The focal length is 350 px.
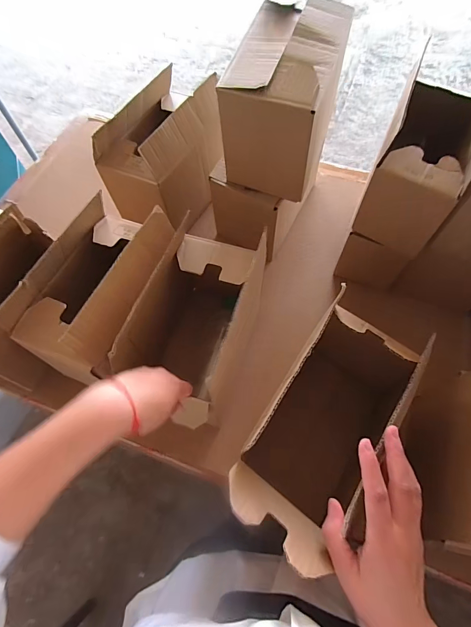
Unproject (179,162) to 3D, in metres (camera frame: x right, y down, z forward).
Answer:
(-0.097, -0.260, 0.591)

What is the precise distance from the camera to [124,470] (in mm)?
1212

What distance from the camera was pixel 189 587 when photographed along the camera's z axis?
39.5cm

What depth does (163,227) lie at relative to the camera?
492 millimetres

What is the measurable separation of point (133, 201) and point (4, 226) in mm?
230

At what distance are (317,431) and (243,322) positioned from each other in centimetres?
21.1

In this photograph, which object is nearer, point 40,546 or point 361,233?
point 361,233

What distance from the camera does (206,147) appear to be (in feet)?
2.122

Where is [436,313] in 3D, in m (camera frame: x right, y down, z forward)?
(0.347, 0.000, 0.599)

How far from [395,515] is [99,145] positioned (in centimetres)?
64.7

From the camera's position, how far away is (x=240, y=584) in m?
0.375

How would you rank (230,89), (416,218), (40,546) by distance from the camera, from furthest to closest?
1. (40,546)
2. (416,218)
3. (230,89)

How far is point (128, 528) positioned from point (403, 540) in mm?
1183

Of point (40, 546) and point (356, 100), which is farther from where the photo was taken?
point (356, 100)

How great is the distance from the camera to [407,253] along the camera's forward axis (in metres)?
0.525

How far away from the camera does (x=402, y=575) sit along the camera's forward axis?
0.280m

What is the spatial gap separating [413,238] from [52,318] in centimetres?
51.2

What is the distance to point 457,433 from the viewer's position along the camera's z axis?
1.315 feet

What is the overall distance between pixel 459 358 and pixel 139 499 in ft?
3.624

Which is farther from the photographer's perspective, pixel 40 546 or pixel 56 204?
pixel 40 546

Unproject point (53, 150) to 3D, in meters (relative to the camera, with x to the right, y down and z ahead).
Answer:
(-0.452, -0.403, 0.847)

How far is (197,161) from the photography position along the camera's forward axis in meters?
0.628

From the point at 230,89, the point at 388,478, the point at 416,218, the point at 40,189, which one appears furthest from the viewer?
the point at 40,189
